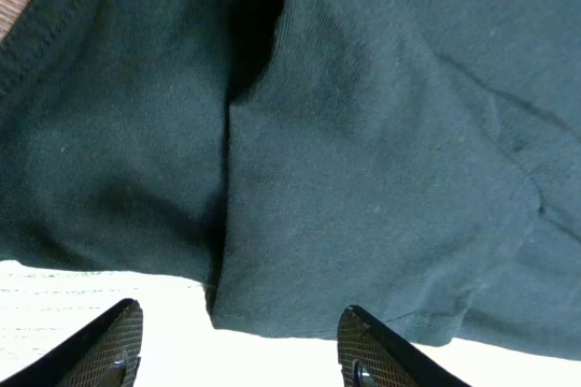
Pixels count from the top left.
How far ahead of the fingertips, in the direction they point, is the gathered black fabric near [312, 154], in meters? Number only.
0.055
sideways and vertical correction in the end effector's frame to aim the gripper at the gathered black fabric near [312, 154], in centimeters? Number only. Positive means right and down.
(2.7, -2.7)
